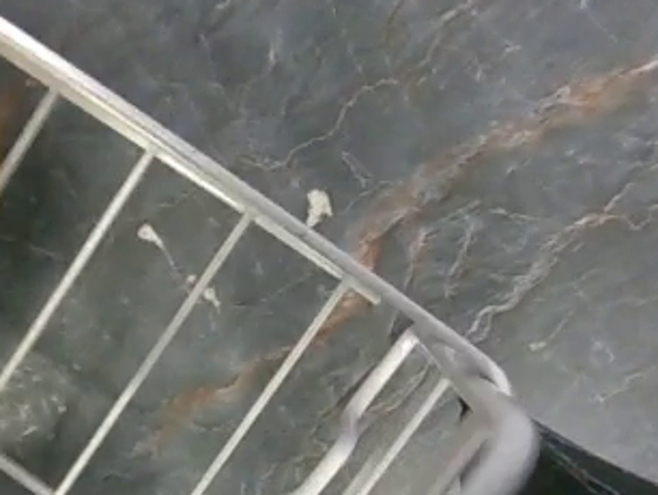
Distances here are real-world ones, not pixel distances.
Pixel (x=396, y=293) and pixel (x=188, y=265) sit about 5.9 cm from each other.
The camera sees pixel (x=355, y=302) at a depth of 23.5 cm.
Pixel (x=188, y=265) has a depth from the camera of 23.6 cm.
